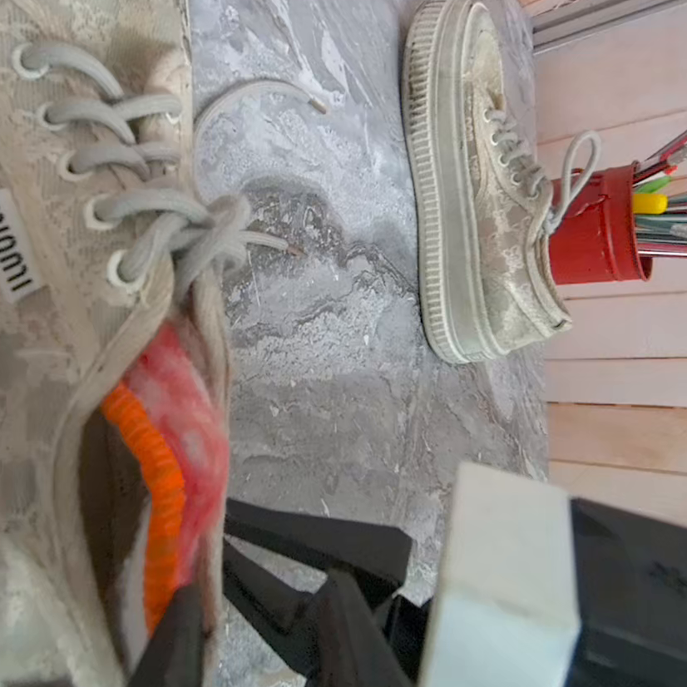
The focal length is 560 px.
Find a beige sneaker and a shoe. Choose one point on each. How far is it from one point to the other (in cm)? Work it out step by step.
Beige sneaker: at (37, 237), depth: about 13.6 cm
Shoe: at (486, 213), depth: about 37.1 cm
Difference in the image plane: about 20.6 cm
Depth difference = 37.1 - 13.6 = 23.5 cm
Total distance = sqrt(difference in the image plane^2 + depth difference^2) = sqrt(20.6^2 + 23.5^2) = 31.3 cm
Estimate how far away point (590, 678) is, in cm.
7.8
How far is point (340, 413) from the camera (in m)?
0.32
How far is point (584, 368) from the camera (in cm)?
66.5
